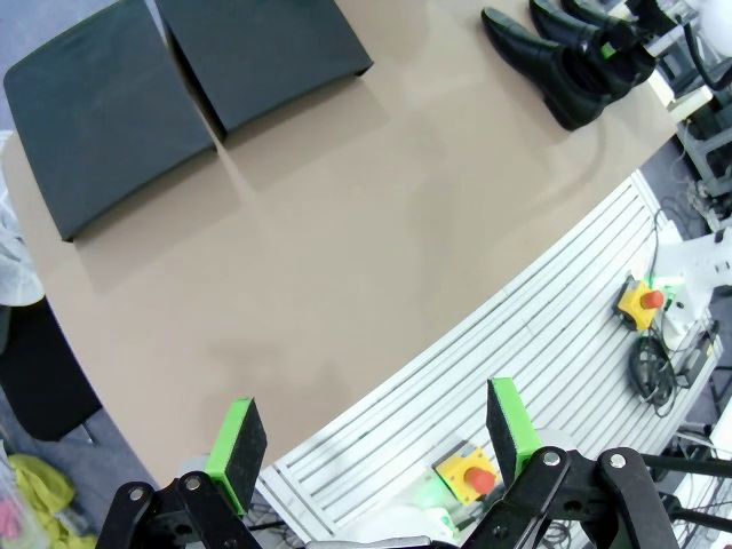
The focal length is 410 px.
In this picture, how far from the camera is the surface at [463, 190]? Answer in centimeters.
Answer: ~56.6 centimeters.
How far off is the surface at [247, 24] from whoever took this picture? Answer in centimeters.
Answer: ~43.3 centimeters.
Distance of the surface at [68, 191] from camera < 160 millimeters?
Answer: No.
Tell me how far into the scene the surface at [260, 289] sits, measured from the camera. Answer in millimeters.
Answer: ~484 millimeters.
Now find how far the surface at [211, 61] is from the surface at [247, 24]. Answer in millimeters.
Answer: ~69 millimeters.
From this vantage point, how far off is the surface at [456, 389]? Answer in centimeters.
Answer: ~66.8 centimeters.
